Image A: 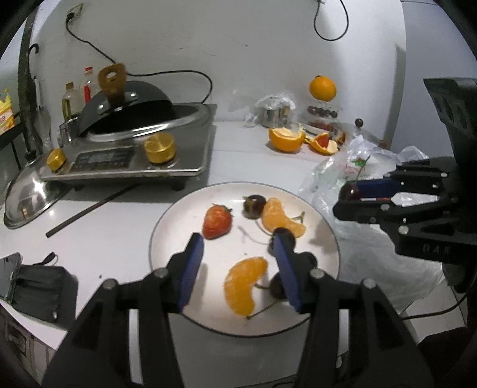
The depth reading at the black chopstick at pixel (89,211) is 221 mm.
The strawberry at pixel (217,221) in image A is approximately 31 mm in width.
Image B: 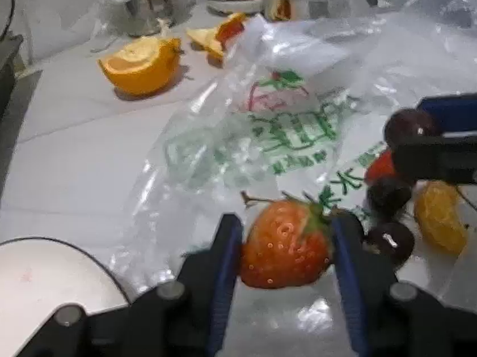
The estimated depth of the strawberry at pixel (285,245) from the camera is 103 mm.
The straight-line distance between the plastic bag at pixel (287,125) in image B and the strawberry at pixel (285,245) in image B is 194 mm.
